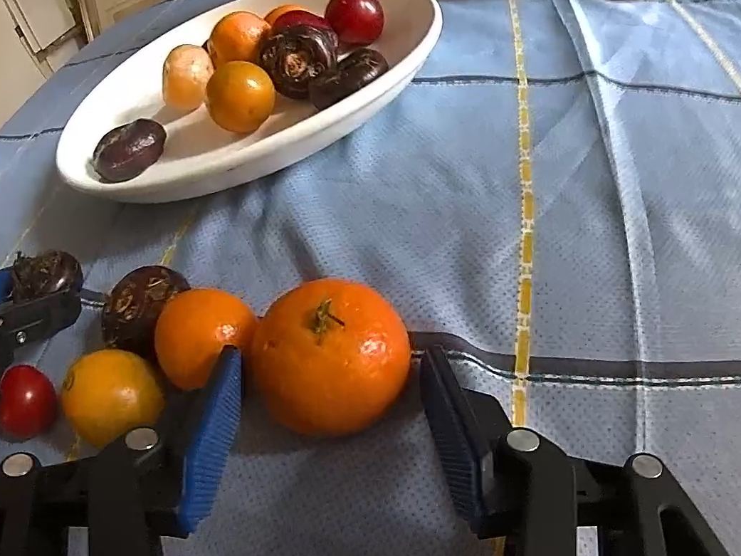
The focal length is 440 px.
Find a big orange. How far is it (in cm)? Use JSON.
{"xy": [329, 359], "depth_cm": 10.4}
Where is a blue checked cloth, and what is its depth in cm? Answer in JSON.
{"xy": [709, 311], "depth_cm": 10.8}
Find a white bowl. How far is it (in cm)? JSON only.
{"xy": [218, 163], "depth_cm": 16.4}
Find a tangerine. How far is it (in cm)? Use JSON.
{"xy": [234, 40], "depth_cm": 24.4}
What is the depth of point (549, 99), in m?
0.20
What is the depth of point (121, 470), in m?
0.06
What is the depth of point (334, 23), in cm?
25.0
